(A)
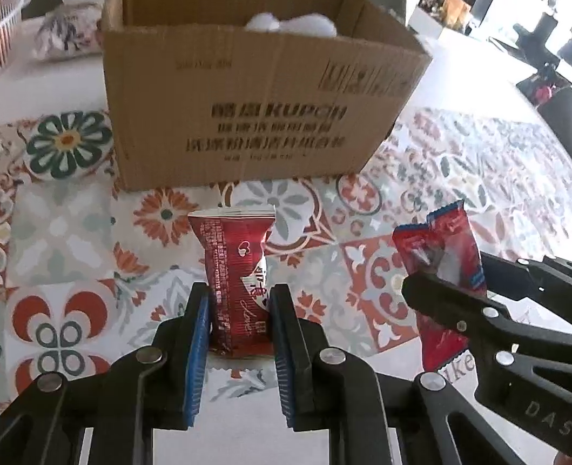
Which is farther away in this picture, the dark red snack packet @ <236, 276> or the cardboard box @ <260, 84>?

cardboard box

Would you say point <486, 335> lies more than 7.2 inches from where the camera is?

No

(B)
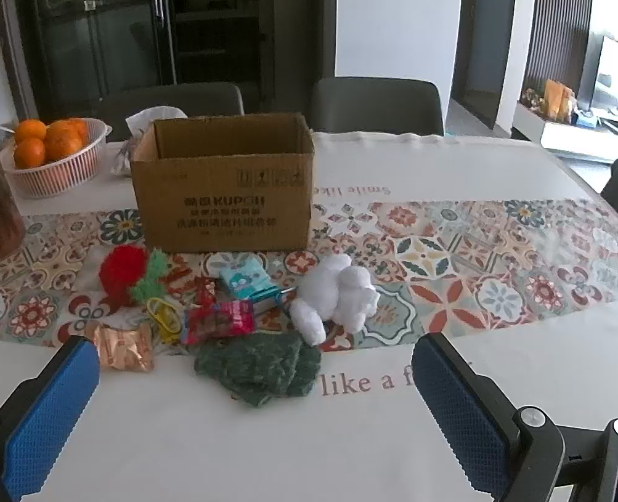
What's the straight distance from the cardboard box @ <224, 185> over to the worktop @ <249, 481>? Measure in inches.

13.3

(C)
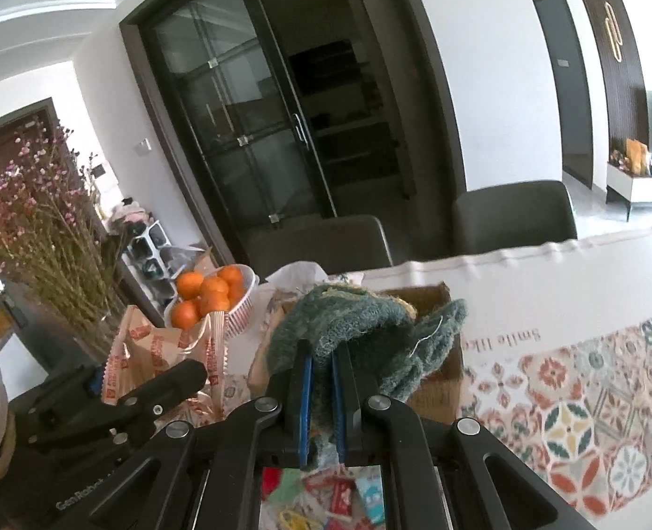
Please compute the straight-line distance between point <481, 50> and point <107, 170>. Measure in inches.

92.0

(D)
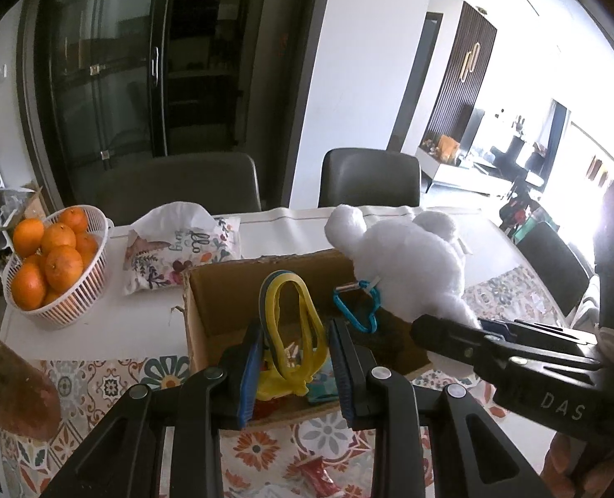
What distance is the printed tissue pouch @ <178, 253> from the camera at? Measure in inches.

13.8

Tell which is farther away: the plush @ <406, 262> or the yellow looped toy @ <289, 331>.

yellow looped toy

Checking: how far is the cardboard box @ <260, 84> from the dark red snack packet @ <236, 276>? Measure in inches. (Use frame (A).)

5.4

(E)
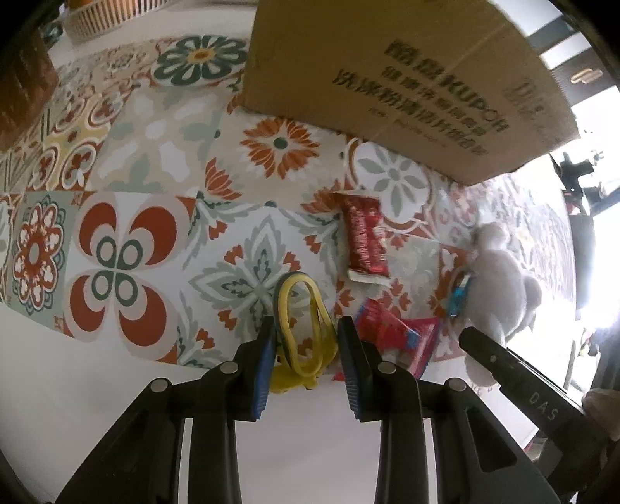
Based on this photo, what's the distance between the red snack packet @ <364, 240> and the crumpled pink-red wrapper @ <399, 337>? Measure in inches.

2.4

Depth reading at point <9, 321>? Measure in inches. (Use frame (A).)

6.9

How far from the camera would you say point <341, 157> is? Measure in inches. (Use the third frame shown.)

125.4

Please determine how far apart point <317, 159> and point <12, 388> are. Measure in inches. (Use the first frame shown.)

12.2

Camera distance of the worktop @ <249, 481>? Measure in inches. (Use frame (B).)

11.9

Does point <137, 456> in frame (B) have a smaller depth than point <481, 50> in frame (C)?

Yes

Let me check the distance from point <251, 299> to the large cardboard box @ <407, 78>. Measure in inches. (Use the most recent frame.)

6.3

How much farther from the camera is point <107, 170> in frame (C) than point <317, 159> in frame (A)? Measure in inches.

48.6

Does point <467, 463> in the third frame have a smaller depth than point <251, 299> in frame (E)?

Yes

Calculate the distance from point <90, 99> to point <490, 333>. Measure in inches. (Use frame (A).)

15.5

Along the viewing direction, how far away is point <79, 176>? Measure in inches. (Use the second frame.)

25.6

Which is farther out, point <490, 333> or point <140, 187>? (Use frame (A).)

point <140, 187>

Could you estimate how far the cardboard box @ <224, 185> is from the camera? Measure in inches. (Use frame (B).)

18.0

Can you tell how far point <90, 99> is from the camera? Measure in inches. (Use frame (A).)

11.7

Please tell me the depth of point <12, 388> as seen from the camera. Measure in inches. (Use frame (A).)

6.0

